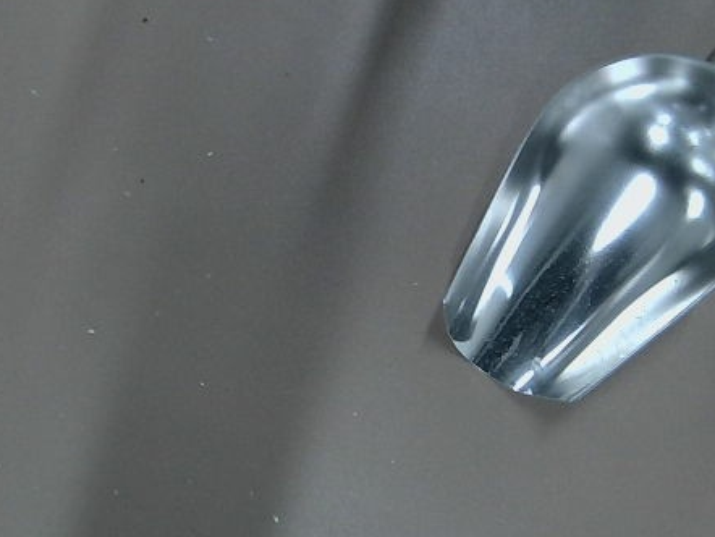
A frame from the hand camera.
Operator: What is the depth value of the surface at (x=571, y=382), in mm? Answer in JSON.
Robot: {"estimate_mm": 313}
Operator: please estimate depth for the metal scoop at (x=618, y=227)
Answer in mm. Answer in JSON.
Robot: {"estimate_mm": 308}
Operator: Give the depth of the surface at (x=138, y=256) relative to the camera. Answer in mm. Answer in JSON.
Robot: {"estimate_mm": 334}
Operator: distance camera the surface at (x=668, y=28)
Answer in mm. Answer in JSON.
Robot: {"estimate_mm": 340}
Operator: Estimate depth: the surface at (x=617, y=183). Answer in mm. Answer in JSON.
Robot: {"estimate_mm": 308}
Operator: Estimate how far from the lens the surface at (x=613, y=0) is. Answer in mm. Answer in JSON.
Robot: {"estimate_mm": 341}
